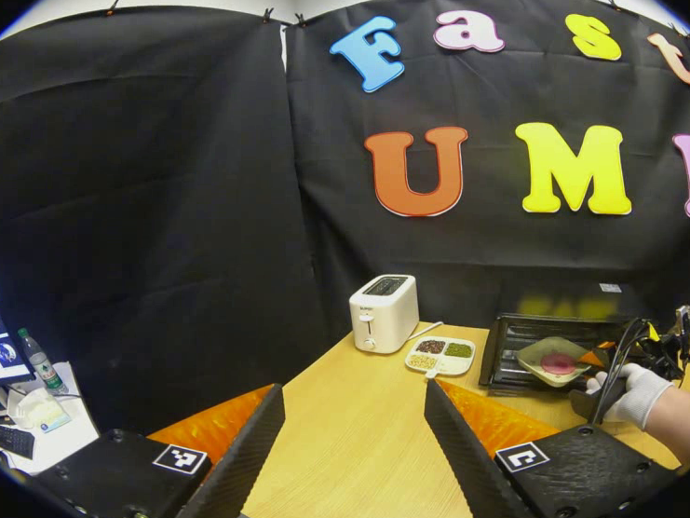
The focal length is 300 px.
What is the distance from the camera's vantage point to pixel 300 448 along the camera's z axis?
39.1cm

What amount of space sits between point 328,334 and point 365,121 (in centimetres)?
82.4

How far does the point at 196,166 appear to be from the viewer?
2.205ft

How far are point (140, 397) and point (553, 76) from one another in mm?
1551

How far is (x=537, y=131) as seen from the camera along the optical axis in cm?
61.7

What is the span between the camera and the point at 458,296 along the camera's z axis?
31.71 inches

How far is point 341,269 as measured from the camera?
3.230 feet

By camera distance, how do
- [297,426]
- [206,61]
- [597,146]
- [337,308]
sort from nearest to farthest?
[297,426] → [597,146] → [206,61] → [337,308]

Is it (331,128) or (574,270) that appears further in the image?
(331,128)

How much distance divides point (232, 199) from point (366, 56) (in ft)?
2.23

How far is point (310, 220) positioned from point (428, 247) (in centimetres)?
38.5

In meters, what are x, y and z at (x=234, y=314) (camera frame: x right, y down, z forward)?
(-0.312, 0.175, 0.780)

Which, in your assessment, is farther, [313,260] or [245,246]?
[313,260]

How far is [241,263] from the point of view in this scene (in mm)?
788

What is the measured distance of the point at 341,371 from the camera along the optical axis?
617 mm

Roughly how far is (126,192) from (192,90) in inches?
14.32

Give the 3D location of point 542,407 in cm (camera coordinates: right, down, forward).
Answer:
(35.3, 30.5, 38.6)

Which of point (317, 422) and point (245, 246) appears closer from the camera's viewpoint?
point (317, 422)

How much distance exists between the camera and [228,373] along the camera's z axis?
2.519ft

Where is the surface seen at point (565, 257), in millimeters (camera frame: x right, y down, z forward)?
(586, -7, 635)

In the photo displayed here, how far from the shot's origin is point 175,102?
1.957ft

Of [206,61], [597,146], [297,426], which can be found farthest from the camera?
[206,61]

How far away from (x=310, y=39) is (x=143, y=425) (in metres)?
1.53
